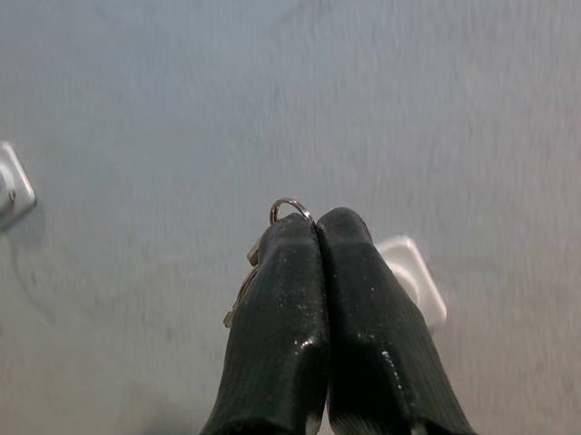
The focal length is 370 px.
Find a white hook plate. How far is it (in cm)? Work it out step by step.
Pixel: (417, 276)
Opposite edges: (391, 239), (444, 322)
Apparent size = √((444 − 391)² + (322 − 239)²) = 98 px
True size ≈ 4.1 cm
Depth = focal length × true size ÷ apparent size = 370 × 4.1 ÷ 98 = 15.5 cm
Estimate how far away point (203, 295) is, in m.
0.198
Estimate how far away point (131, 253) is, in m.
0.210
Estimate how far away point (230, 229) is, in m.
0.188
